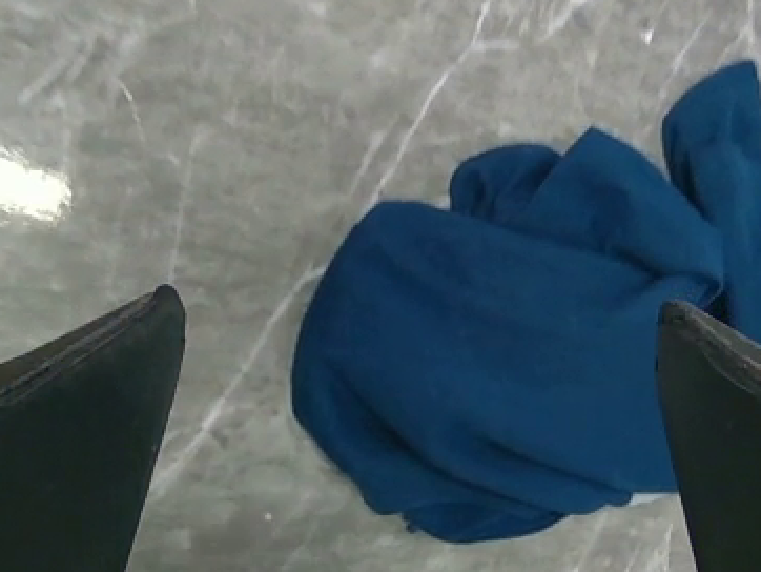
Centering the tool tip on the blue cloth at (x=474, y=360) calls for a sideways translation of 16 mm to the right.
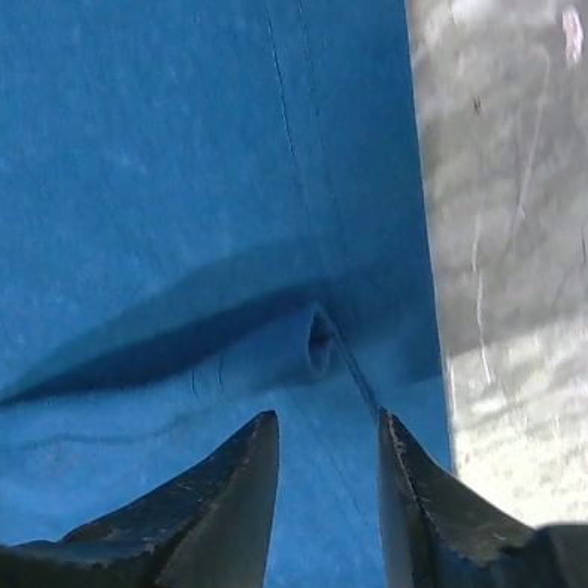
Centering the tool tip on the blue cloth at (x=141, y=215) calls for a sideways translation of 42 mm to the left.
